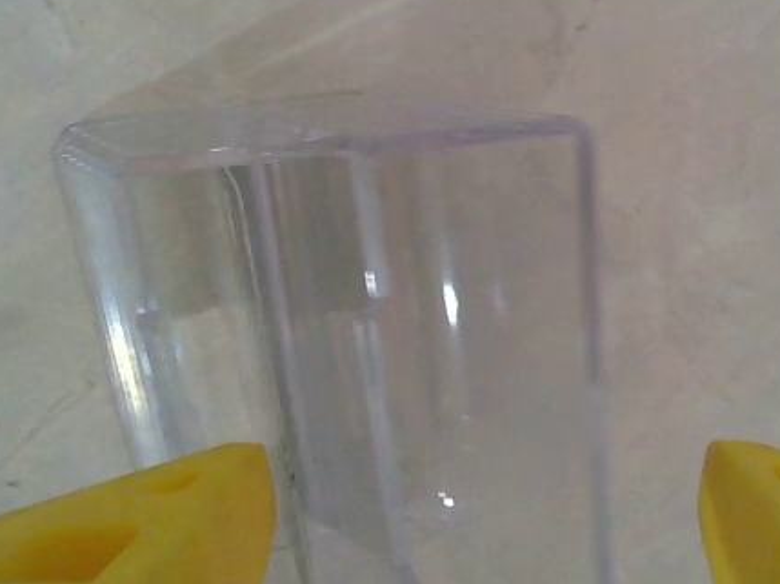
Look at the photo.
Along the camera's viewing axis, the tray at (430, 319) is 170 millimetres out.
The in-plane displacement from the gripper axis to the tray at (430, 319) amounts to 13 millimetres left and 25 millimetres down.
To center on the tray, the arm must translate left.
